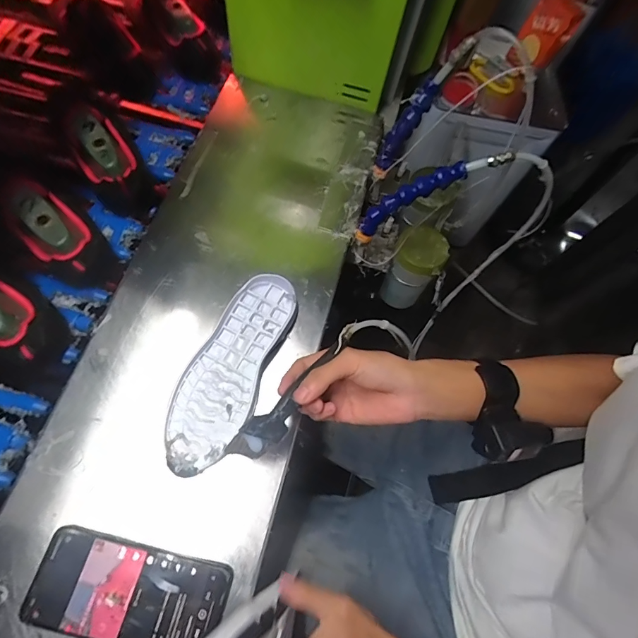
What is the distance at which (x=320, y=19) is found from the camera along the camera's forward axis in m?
0.504

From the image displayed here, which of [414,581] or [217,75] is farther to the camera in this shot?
[217,75]

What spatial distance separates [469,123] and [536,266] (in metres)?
0.796

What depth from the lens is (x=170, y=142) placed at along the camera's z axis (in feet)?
1.947

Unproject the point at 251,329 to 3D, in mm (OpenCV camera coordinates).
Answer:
(-75, 12, 436)

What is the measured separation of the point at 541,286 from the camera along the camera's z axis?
1.292 metres

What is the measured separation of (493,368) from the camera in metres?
0.381

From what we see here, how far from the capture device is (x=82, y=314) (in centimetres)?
47.3

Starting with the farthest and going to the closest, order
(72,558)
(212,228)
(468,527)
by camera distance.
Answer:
(212,228), (468,527), (72,558)

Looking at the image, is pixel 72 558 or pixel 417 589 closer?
pixel 72 558

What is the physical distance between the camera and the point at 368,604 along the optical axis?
451mm

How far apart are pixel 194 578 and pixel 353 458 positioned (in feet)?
0.952

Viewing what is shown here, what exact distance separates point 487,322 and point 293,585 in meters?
1.108

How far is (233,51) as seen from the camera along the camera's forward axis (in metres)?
0.568

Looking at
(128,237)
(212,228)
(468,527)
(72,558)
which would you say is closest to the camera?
(72,558)

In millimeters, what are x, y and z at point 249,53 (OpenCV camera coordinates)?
(-100, -381, 564)

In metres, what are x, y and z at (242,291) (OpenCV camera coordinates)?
(-0.086, -0.031, 0.441)

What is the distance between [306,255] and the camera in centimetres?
89.1

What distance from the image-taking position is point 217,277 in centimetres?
47.1

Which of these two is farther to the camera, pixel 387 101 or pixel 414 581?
pixel 387 101

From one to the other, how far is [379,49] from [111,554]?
0.621 metres

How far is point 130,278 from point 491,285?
1.120m
